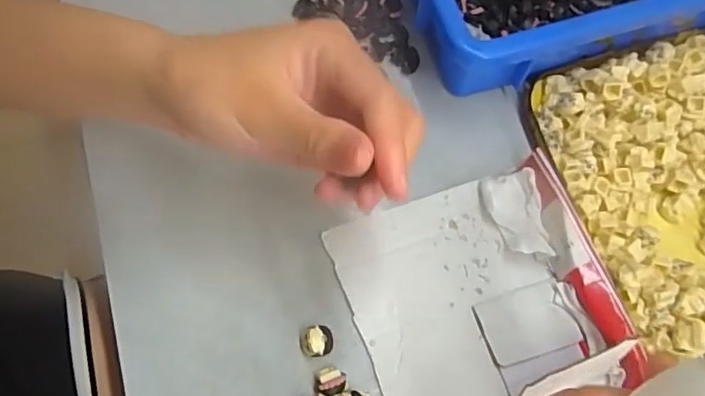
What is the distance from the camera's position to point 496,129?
350 mm

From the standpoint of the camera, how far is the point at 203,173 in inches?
12.87

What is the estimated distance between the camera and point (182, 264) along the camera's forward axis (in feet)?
1.02

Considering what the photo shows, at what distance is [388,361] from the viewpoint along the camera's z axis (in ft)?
0.97

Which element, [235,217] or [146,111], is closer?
[146,111]

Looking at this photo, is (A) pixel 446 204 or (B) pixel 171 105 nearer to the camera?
(B) pixel 171 105

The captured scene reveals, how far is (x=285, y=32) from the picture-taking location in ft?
0.76

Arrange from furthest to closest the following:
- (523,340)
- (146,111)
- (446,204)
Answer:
(446,204) > (523,340) > (146,111)

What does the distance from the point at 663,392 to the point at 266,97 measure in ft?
0.57

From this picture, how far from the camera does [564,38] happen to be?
306 mm

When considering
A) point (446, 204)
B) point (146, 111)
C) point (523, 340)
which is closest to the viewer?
point (146, 111)

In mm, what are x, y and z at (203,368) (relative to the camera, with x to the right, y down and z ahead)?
(-79, 92, 294)

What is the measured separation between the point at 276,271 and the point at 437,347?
99 mm

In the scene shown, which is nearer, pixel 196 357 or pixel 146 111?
pixel 146 111

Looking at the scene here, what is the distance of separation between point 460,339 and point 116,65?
0.720 feet

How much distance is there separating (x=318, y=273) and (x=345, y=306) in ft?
0.08

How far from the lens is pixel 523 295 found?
0.31 metres

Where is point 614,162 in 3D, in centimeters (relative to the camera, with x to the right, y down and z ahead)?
(15.8, -2.1, 32.9)

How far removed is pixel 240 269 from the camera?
0.31 m

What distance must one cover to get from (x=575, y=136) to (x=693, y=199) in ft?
0.27

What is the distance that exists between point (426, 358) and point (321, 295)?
0.07 m

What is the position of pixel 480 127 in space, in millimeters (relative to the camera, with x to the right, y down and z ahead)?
(81, -44, 350)

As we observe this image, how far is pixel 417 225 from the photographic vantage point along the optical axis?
32.4 centimetres
